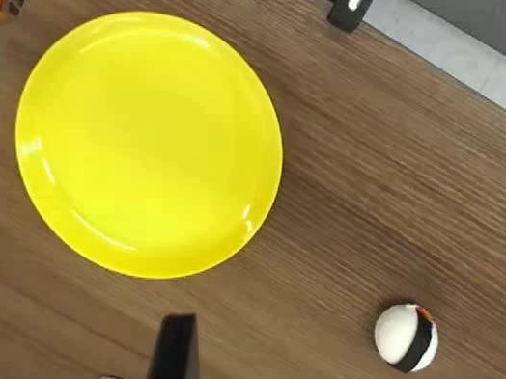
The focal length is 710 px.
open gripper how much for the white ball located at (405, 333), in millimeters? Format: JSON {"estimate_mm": 45}
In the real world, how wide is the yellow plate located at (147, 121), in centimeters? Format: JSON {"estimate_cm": 18.6}
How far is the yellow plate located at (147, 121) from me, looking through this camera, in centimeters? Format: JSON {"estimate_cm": 49.8}
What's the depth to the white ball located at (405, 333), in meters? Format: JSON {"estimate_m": 0.501}
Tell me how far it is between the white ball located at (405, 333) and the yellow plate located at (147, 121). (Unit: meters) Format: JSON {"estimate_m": 0.236}
